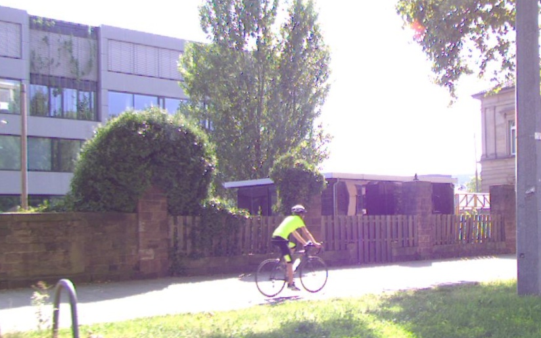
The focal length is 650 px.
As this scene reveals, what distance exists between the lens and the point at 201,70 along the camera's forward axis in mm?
33108

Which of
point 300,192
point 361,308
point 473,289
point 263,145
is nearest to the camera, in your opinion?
point 361,308

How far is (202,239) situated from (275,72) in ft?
57.2

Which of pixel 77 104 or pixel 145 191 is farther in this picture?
pixel 77 104

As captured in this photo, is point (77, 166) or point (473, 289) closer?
point (473, 289)

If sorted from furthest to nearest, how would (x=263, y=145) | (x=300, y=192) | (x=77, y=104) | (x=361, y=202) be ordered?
(x=77, y=104), (x=263, y=145), (x=361, y=202), (x=300, y=192)

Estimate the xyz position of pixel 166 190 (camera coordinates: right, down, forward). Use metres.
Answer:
(-2.48, 0.52, 16.36)

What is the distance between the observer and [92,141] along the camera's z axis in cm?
1582

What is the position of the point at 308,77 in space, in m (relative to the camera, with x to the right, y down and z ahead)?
(1.84, -4.10, 30.77)

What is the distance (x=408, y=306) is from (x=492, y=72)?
38.6 ft

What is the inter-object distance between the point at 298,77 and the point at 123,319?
26532mm

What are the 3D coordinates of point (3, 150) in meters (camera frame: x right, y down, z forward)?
(-18.04, -1.10, 47.74)

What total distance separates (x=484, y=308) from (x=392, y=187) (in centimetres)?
1369

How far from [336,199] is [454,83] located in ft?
17.0

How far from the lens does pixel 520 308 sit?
8.31 metres

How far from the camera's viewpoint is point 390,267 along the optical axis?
56.6 feet

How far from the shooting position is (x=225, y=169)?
31.6 metres

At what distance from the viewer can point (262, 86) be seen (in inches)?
1352

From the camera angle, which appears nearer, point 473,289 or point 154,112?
point 473,289

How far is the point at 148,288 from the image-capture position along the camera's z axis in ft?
44.1

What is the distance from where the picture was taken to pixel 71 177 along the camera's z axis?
52.9 ft

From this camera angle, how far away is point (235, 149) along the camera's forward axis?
31.1 meters

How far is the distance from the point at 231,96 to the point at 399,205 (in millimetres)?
11767
